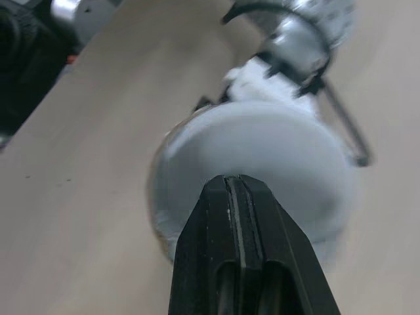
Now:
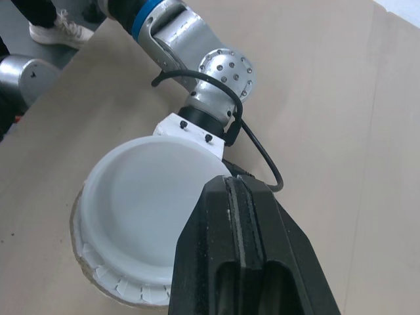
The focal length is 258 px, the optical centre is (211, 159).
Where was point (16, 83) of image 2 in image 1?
[70, 18]
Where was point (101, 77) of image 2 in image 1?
[161, 12]
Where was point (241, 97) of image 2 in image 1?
[333, 43]
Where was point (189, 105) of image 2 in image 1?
[266, 51]
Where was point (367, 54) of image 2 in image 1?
out of view
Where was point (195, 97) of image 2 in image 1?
[276, 41]
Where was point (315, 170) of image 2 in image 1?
[398, 145]
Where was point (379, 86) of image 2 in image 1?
out of view
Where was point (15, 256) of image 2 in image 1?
[71, 202]
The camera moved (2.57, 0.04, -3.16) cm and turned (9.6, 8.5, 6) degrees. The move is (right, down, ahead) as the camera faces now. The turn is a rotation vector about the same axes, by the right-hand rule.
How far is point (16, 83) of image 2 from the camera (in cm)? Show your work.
Same point in image 1: (70, 18)
Lens distortion: small
Without the rotation = (70, 18) rotated by (-9.6, -8.5, -6) degrees = (16, 76)
Disparity in y = 76 − 83 = -7 px, too small to triangulate
Estimated depth ≈ 35.8 cm
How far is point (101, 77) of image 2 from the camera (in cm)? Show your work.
Same point in image 1: (161, 12)
Lens distortion: small
Without the rotation = (161, 12) rotated by (-9.6, -8.5, -6) degrees = (113, 67)
Disparity in x = 113 − 101 = 12 px
Pixels from centre = 113 − 211 = -98 px
Depth = (focal length × move right − pixels from centre × move ahead) ÷ disparity = (258 × 2.57 − (-98) × (-3.16)) ÷ 12 = (663.06 − 309.68) ÷ 12 = 353.38 ÷ 12 = 29.4 cm
